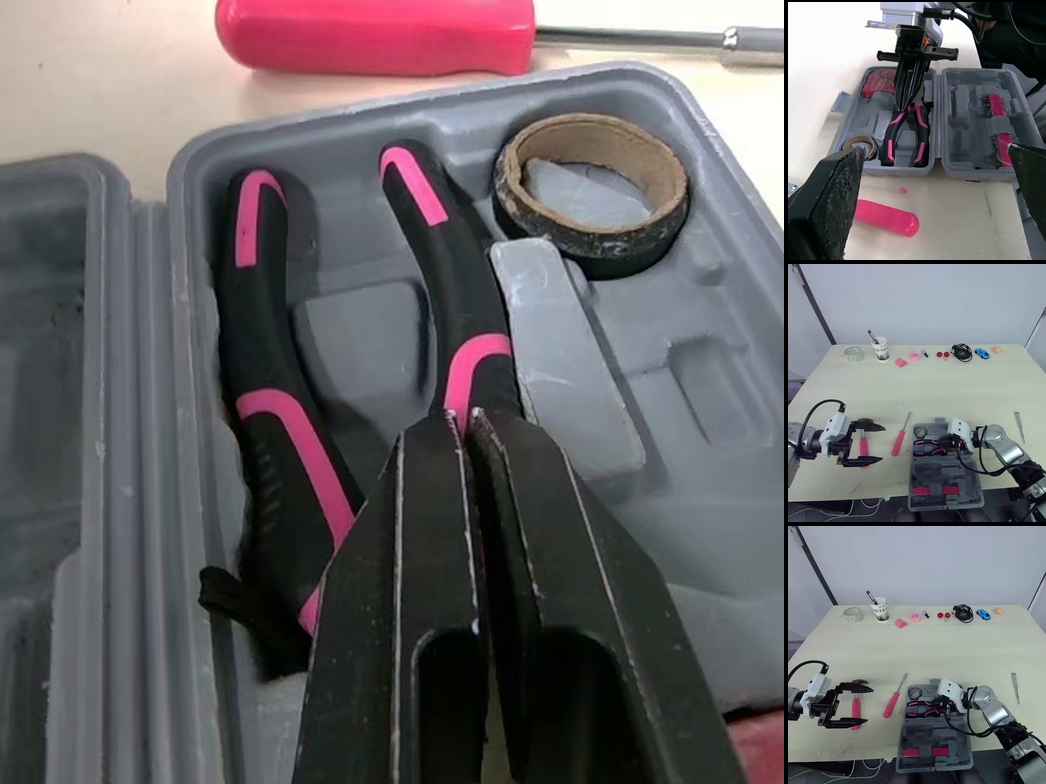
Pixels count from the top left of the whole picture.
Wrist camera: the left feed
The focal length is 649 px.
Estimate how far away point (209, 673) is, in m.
0.085
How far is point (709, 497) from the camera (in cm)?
10.6
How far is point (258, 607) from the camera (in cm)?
9.1
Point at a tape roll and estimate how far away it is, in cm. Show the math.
Location: (592, 191)
Edge pixels: (516, 133), (672, 241)
Apparent size = √((672 − 516)² + (241 − 133)²) = 190 px
Physical size ≈ 3.8 cm
Depth = focal length × physical size / apparent size = 649 × 3.8 / 190 = 13.0 cm
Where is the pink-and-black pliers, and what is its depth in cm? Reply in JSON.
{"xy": [271, 429], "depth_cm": 10.6}
